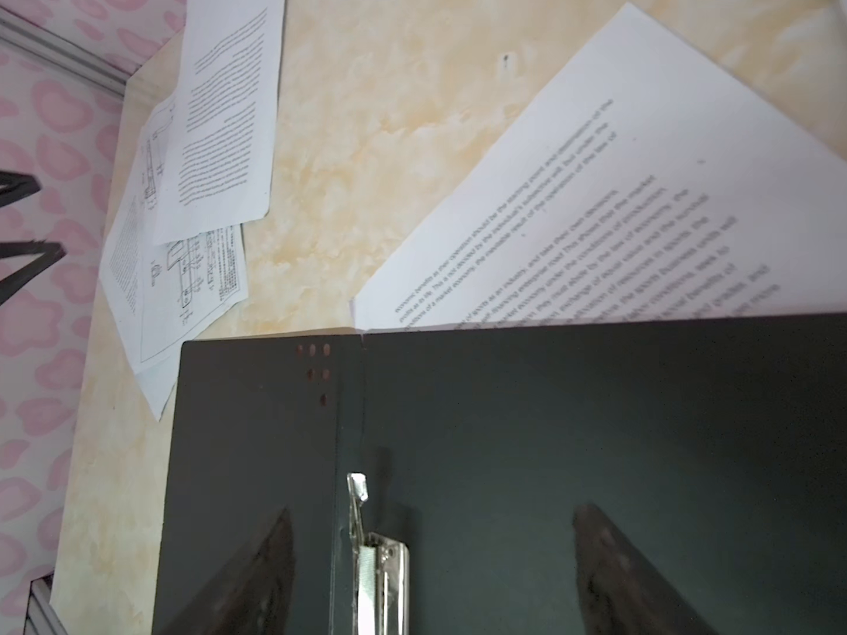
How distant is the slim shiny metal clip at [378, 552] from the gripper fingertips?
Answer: It's 121 mm.
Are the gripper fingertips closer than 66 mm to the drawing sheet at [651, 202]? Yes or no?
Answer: no
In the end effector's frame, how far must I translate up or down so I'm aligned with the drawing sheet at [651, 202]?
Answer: You'd move 51 mm up.
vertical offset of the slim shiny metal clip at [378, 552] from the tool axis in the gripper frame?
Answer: The gripper should go 102 mm down.
